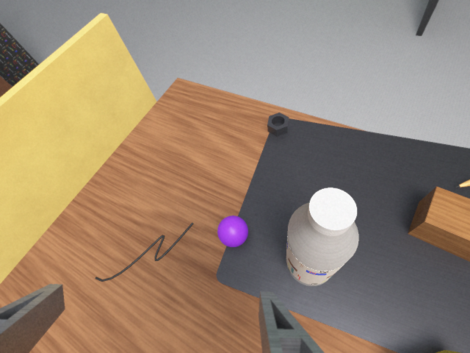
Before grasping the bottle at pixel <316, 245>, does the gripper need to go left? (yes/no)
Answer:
no
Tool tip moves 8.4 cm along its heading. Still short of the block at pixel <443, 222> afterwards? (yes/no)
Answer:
yes
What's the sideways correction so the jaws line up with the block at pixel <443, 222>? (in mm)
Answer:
right: 248
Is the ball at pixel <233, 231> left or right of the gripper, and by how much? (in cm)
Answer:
right: 2.3
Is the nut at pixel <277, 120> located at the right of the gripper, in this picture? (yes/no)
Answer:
yes
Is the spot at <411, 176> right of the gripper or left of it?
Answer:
right
